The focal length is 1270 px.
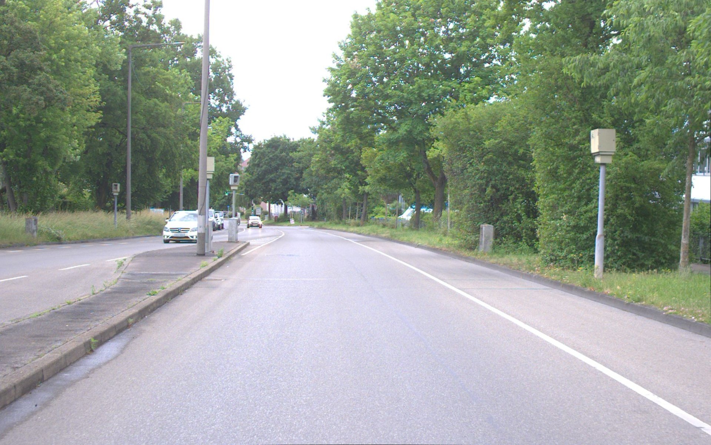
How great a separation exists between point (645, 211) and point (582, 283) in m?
4.45

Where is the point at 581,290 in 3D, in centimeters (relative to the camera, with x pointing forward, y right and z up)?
(2329, 419, -133)

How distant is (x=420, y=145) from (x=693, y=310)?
160 feet

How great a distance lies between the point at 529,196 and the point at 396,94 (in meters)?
30.4

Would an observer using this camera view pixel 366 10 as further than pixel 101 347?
Yes

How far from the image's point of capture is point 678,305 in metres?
18.0

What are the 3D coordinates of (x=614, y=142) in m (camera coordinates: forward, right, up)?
(24.24, 5.00, 1.42)

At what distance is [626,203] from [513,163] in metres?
12.1

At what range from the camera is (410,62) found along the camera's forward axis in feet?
215

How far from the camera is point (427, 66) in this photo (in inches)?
2562

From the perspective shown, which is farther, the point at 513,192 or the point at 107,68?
the point at 107,68

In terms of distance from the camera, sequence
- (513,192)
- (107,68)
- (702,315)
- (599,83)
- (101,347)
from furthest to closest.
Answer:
(107,68), (513,192), (599,83), (702,315), (101,347)

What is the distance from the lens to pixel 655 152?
88.2 feet

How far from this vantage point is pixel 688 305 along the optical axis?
17.6 meters

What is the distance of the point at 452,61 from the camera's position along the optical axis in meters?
66.8

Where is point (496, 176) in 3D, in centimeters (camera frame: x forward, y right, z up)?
(3983, 449, 129)

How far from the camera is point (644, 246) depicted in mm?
27542

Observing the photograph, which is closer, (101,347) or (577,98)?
(101,347)

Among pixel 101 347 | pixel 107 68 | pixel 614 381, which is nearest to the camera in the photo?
pixel 614 381

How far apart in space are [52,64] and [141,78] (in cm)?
2565

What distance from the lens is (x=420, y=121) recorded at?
210ft

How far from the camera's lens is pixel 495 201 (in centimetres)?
4022

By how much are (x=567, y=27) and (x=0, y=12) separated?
2785 cm
